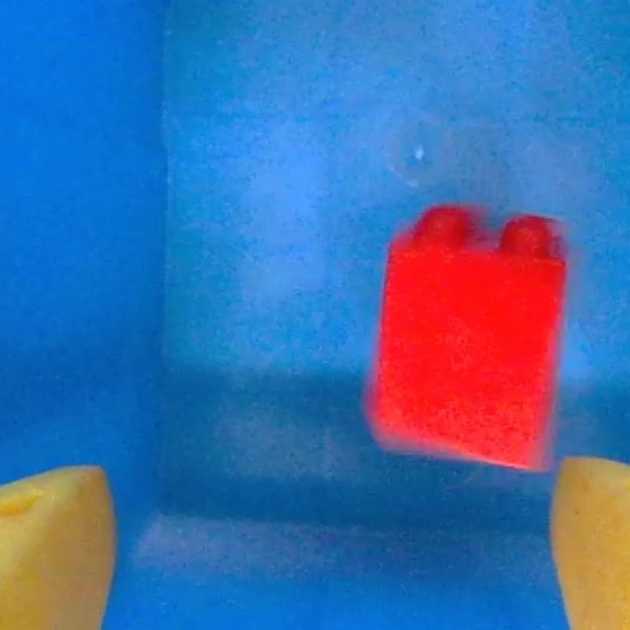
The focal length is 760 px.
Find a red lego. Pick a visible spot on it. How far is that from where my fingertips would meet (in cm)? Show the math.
Where the fingertips would meet: at (335, 499), depth ≈ 9.3 cm
Red lego: at (472, 303), depth ≈ 14.6 cm
Ahead = object depth − fingertip depth = 14.6 − 9.3 = 5.3 cm
Right of the fingertips ≈ 2.7 cm
Down from the fingertips ≈ -1.8 cm
Total distance = √(ahead² + right² + down²) = √(5.3² + 2.7² + (-1.8)²) = 6.2 cm
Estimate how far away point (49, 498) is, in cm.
8.0
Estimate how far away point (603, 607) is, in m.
0.08
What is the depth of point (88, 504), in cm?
8.6
